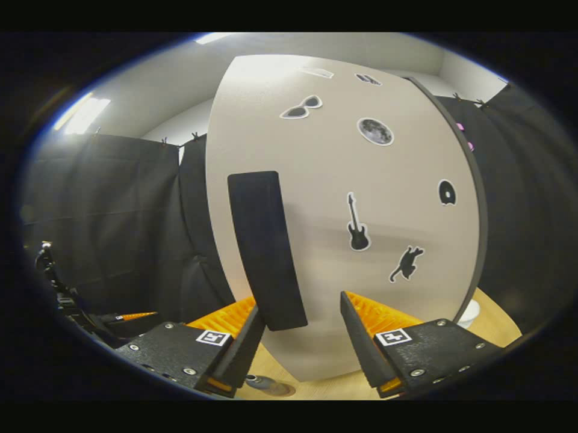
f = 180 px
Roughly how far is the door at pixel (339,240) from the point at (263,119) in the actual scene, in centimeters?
I get 15.3 cm.

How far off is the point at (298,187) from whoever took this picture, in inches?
Roughly 6.1 in.

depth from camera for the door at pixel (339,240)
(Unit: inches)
The camera is 6.1 in from the door at pixel (339,240).

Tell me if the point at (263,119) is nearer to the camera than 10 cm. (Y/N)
N.

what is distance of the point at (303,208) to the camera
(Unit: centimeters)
Its depth is about 15.5 cm.

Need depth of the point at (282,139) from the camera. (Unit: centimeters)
The camera is 15.5 cm from the point at (282,139).

